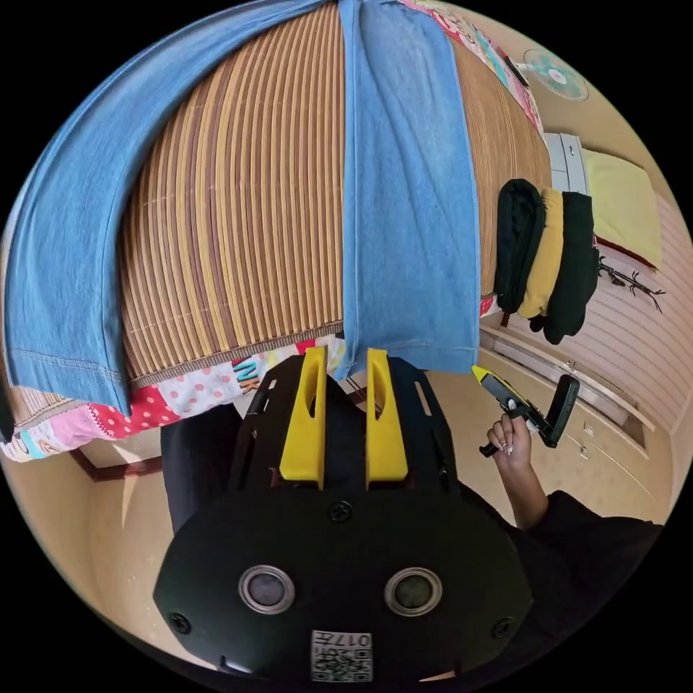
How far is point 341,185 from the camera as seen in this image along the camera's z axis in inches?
8.01

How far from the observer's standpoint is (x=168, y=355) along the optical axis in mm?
194

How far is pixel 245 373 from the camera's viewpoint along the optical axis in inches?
10.62

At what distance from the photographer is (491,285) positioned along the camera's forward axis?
48.0 centimetres

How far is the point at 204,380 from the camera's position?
0.24 m

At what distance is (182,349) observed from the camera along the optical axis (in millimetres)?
202

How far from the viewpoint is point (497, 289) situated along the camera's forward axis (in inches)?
18.88
